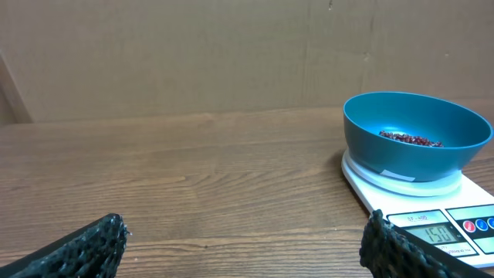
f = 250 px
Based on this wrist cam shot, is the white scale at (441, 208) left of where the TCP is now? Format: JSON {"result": false}
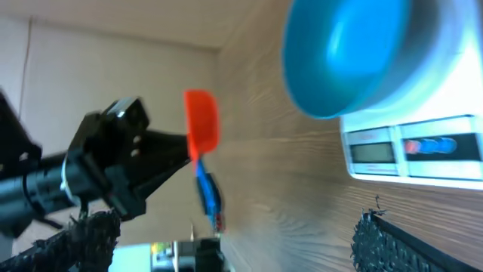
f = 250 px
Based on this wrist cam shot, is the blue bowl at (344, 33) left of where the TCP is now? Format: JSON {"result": false}
